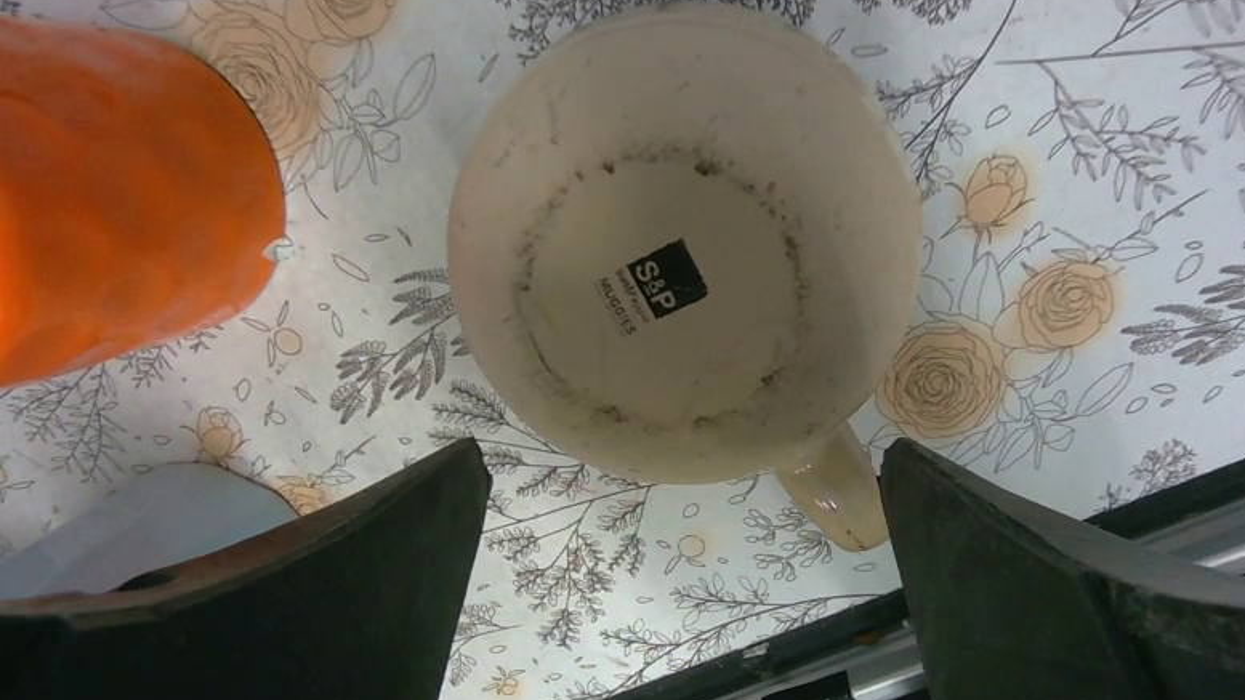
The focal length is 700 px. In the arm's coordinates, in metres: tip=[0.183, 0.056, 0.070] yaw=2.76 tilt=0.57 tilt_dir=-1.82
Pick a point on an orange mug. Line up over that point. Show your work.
Orange mug: at (138, 165)
Spot straight below the gripper: (682, 454)
Offset right in the image: about -0.129 m
Offset up in the image: about 0.060 m
Image right, in the arm's axes = (cos(yaw), sin(yaw)) = (cos(2.76), sin(2.76)) = (-0.928, 0.372)
Image up, in the arm's axes = (-sin(yaw), cos(yaw)) = (-0.372, -0.928)
Move = offset right * image right + offset up * image up = -0.129 * (-0.928, 0.372) + 0.060 * (-0.372, -0.928) = (0.097, -0.104) m
Target = tip + move = (0.183, 0.056) + (0.097, -0.104) = (0.280, -0.048) m
Distance to move = sqrt(0.097^2 + (-0.104)^2) = 0.142 m
Lined up already (within 0.02 m)? 0.142 >= 0.02, so no
